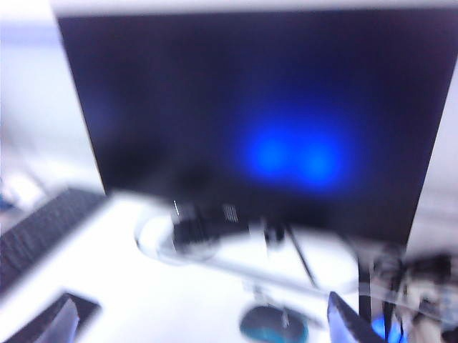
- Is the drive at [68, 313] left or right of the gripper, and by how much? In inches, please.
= left: 1.4
